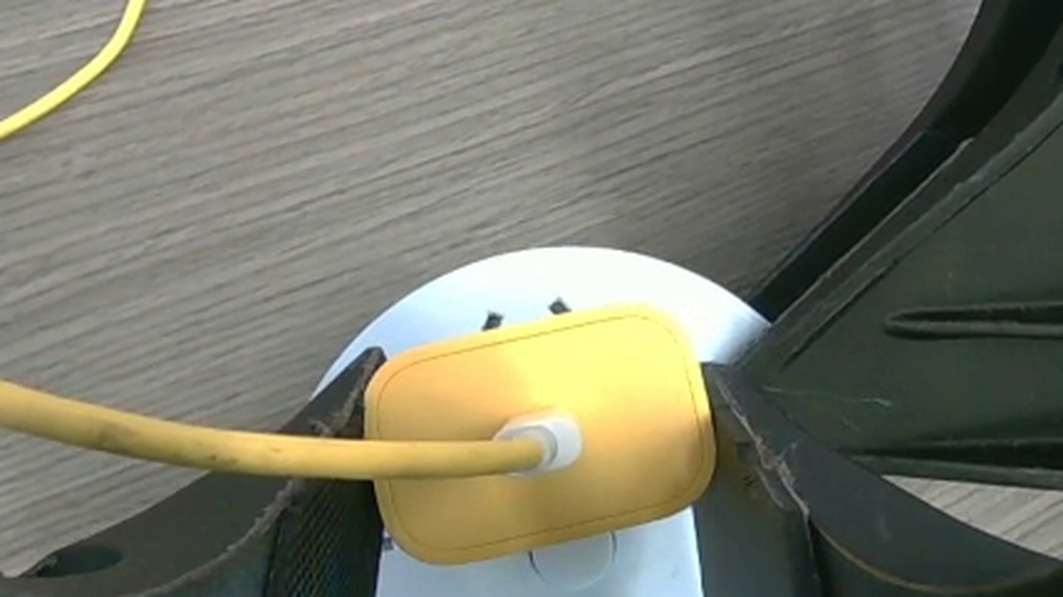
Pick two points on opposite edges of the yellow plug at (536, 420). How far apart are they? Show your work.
Actual size ≈ 2.7 cm
Edge pixels: (515, 324), (563, 540)
Size in pixels = √((563 - 515)² + (540 - 324)²) = 221 px
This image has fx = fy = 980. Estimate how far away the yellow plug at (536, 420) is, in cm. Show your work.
Distance = focal length · actual size / size in pixels = 980 · 2.7 / 221 = 12.0 cm
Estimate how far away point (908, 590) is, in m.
0.063
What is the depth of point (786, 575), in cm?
9.0
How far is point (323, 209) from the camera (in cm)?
21.0
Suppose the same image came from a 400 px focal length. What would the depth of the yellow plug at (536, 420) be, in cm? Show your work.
Distance = focal length · actual size / size in pixels = 400 · 2.7 / 221 = 4.9 cm
